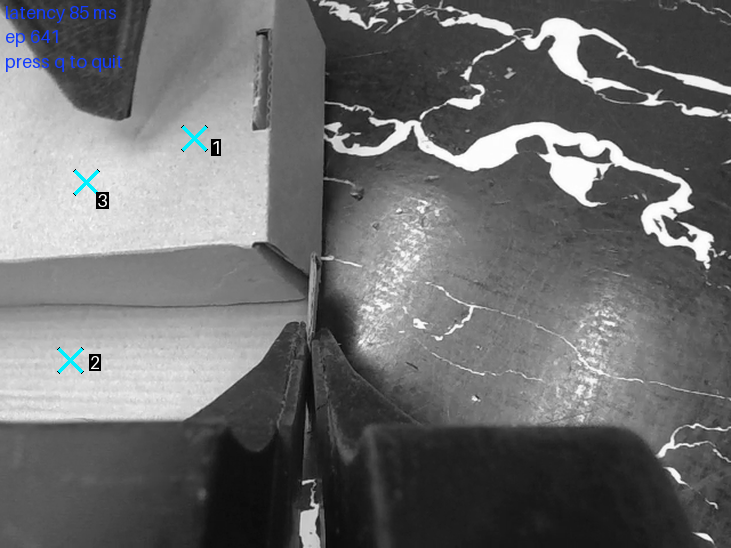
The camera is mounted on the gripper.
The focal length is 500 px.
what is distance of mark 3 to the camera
12.9 cm.
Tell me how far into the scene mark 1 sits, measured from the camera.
12.7 cm.
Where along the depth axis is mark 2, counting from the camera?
17.1 cm.
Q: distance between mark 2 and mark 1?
10.3 cm.
